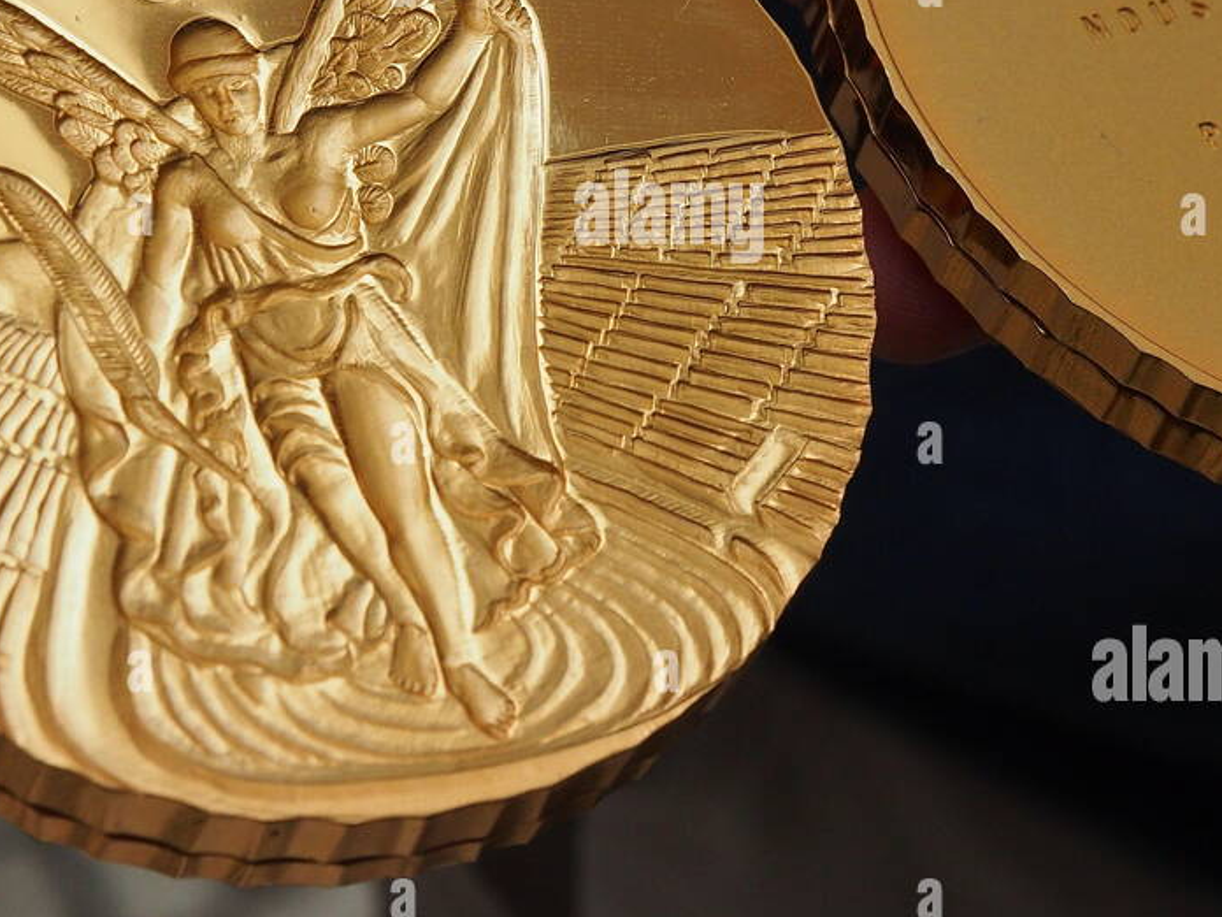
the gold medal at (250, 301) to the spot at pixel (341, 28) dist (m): 0.023
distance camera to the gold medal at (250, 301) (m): 0.218
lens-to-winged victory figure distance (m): 0.218
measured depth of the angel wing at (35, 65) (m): 0.220
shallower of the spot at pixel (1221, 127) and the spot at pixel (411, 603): spot at pixel (411, 603)
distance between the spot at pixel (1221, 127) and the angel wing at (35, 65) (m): 0.088
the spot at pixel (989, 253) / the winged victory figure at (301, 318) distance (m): 0.051
